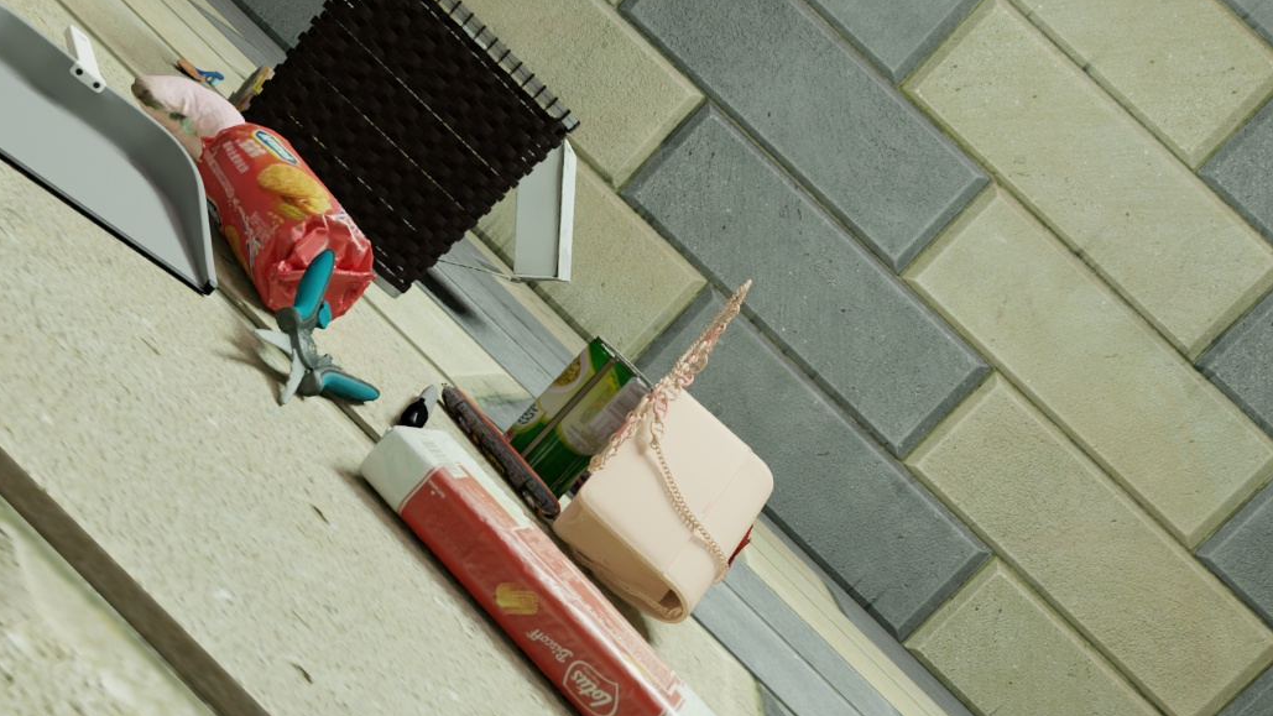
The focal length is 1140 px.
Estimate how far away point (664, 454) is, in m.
0.71
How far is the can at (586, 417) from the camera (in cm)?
87.0
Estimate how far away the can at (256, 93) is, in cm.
128.6
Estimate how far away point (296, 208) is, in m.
0.70
